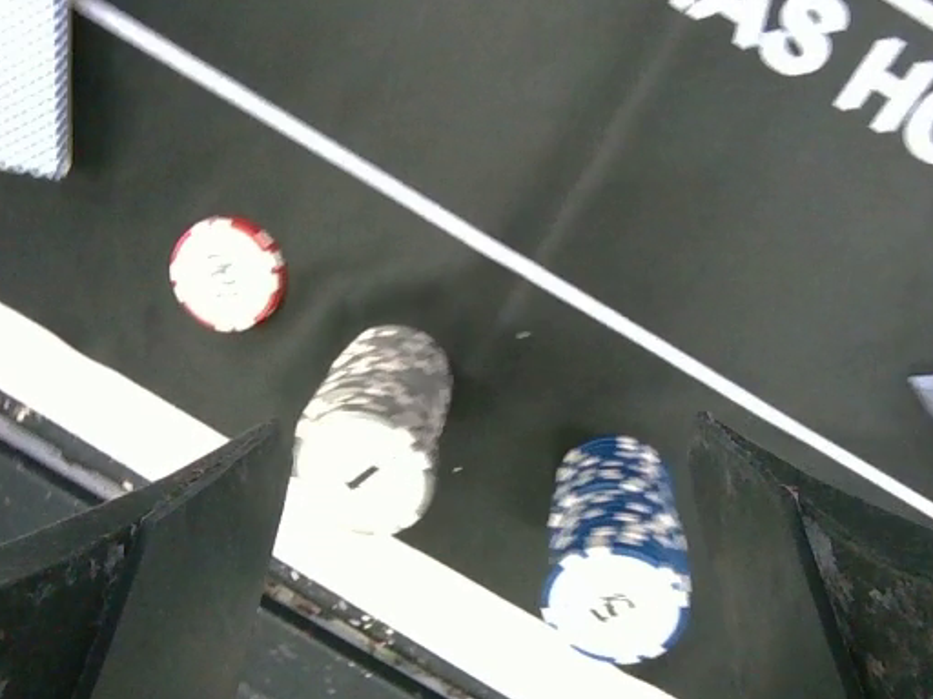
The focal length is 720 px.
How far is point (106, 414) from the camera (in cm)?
28.9
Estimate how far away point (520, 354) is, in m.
0.254
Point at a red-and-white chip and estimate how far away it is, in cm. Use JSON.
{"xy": [226, 270], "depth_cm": 25.4}
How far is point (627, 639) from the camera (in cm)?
20.5
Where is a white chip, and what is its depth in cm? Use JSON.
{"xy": [618, 607], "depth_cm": 20.2}
